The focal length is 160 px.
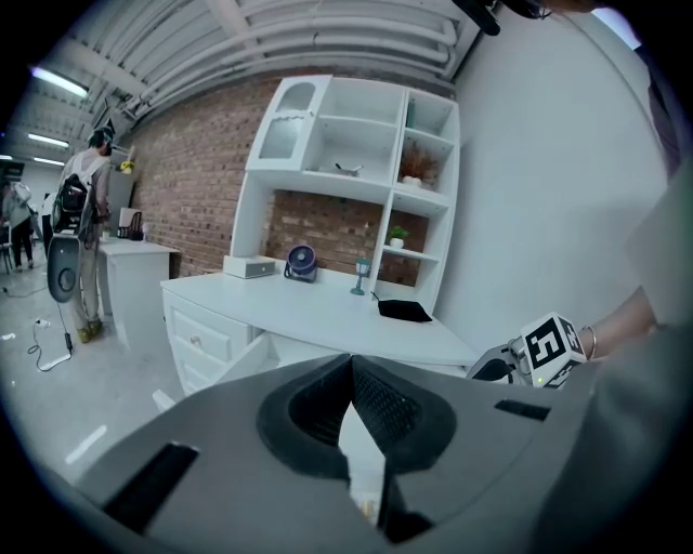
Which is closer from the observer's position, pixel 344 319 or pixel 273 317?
pixel 273 317

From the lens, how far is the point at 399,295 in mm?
897

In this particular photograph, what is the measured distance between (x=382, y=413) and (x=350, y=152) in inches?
43.35

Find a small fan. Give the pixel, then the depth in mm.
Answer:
[302, 262], 823 mm

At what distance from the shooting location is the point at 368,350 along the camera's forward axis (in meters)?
0.354

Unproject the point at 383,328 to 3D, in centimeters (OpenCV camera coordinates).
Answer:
(10.6, 16.1, 47.7)

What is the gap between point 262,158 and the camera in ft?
2.062

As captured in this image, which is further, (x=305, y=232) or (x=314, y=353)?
(x=305, y=232)

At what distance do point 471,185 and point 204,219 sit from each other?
72.54 inches

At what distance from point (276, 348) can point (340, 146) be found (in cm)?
106.4

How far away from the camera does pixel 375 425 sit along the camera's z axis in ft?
0.222

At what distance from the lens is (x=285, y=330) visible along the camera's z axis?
356 millimetres

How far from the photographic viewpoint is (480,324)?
0.566 meters

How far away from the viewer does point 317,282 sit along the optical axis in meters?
0.878

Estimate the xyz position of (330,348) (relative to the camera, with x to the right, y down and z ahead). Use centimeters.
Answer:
(-4.5, 18.5, 38.8)

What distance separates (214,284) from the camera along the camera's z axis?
0.508m

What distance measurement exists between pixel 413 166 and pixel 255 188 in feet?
2.671

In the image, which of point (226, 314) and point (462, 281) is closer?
point (226, 314)
